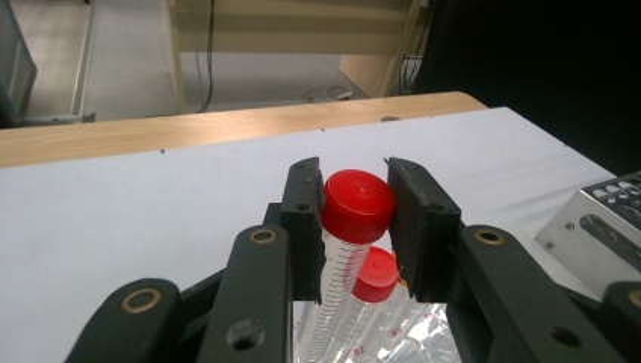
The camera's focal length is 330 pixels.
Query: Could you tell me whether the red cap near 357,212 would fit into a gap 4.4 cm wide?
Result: yes
